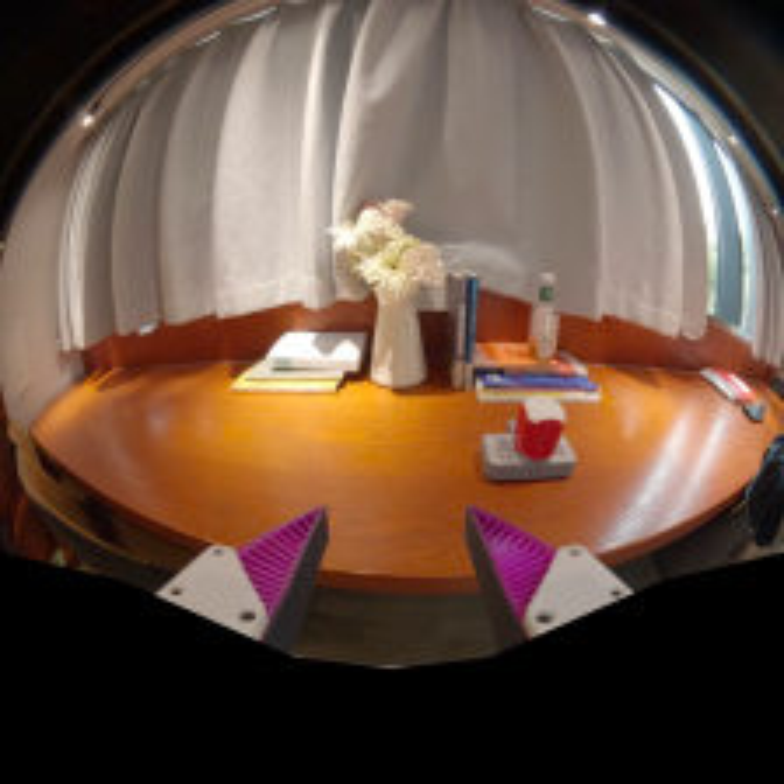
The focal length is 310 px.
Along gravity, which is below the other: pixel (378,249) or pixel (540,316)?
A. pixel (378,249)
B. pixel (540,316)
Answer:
B
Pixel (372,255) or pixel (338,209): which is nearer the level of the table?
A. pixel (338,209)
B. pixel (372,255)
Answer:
B
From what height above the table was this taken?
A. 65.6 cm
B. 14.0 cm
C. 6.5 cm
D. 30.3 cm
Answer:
D
